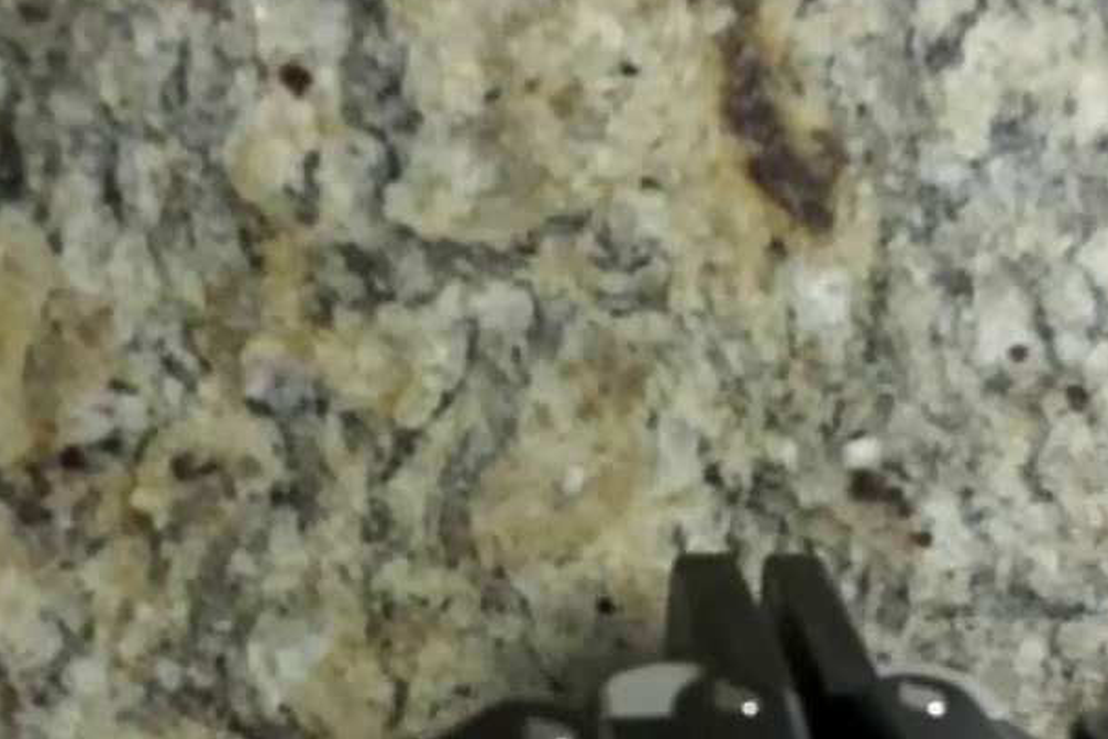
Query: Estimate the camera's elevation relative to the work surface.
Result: The camera is at 6.9 inches.
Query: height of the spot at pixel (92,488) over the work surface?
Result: Its height is 0.0 inches.
